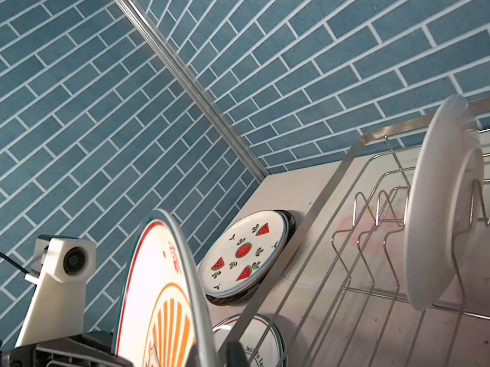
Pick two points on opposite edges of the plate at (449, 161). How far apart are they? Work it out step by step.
Physical span ≈ 16.5 cm
Edges: (430, 304), (457, 95)
Span in the image = √((457 − 430)² + (304 − 95)²) = 211 px
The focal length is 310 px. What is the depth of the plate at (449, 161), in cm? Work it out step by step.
Depth = focal length × physical span ÷ span in the image = 310 × 16.5 ÷ 211 = 24.2 cm
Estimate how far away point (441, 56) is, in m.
0.46
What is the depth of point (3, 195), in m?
0.69
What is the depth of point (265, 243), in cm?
60.4
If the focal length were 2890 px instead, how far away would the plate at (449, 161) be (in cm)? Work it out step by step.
Depth = focal length × physical span ÷ span in the image = 2890 × 16.5 ÷ 211 = 226.0 cm
